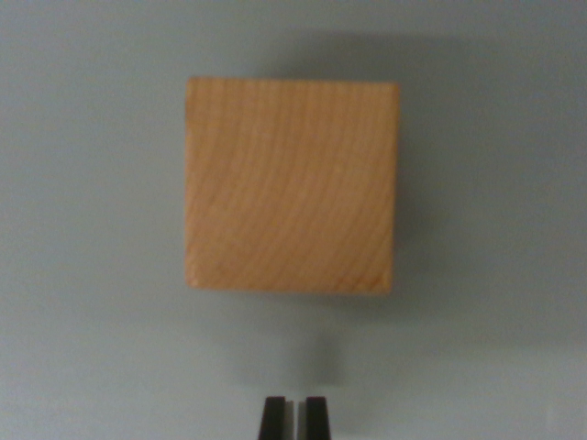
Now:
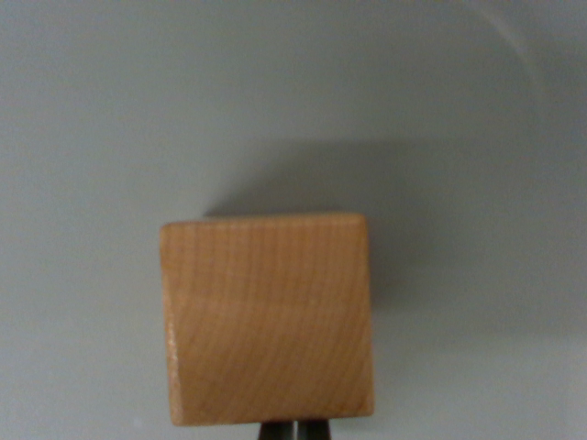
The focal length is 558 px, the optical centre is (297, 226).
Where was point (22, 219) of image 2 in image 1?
[32, 63]
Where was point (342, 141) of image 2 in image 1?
out of view
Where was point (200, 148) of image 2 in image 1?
out of view
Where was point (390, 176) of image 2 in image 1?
[408, 17]
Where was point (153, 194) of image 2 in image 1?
[165, 37]
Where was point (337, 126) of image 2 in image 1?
out of view
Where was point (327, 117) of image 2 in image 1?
out of view
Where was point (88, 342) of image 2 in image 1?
[99, 190]
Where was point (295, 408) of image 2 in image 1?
moved
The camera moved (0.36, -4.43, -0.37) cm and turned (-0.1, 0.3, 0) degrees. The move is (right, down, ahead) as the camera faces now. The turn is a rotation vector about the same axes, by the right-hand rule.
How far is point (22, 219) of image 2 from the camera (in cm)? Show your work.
In image 1: (32, 63)
Lens distortion: small
With the camera's turn undone = (32, 63) rotated by (0.1, -0.3, 0) degrees = (28, 62)
Parallax in y = 62 - 219 = -157 px
Pixels from centre = 62 - 226 = -164 px
Depth = (focal length * move down - pixels from centre * move ahead) / parallax = (558 * (-4.43) - (-164) * (-0.37)) / (-157) = (-2471.94 - 60.68) / (-157) = -2532.62 / (-157) = 16.1 cm
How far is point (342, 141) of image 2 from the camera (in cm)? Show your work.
In image 1: out of view, so can't triangulate
Depth by eye: about 16.1 cm
